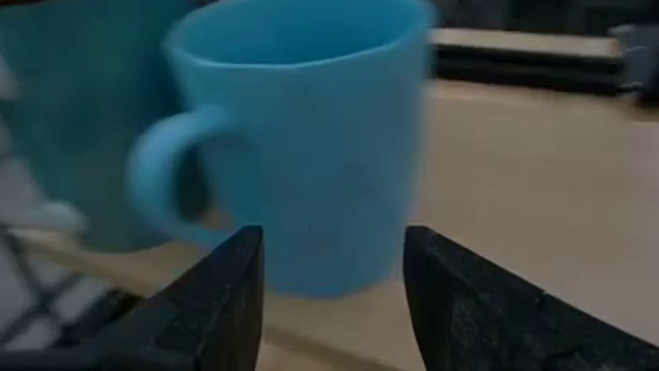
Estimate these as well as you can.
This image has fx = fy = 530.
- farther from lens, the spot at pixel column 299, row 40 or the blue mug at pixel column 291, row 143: spot at pixel column 299, row 40
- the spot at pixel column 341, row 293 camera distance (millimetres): 199
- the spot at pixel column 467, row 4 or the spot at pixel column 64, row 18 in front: spot at pixel column 64, row 18
